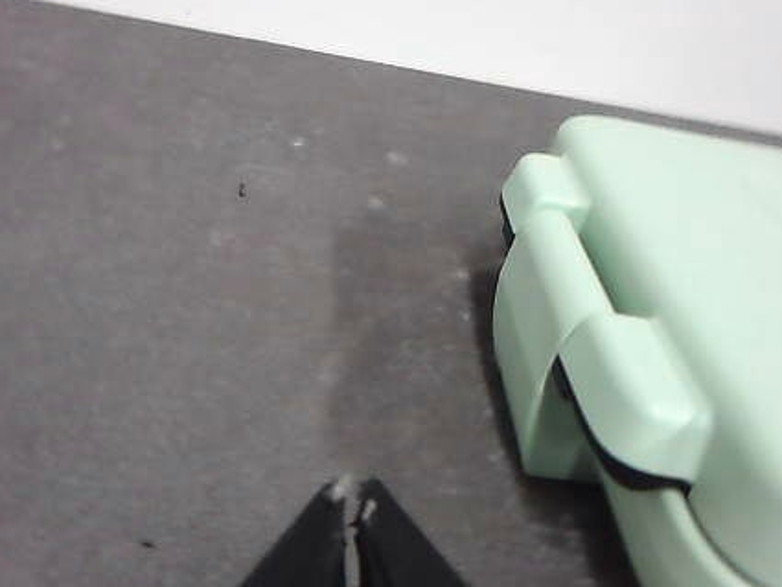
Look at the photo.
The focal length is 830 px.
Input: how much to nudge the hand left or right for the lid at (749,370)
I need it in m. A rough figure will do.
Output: 0.11 meters right
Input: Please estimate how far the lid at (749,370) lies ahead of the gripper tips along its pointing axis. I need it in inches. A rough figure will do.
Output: 4 inches
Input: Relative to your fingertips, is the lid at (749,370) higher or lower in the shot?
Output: higher
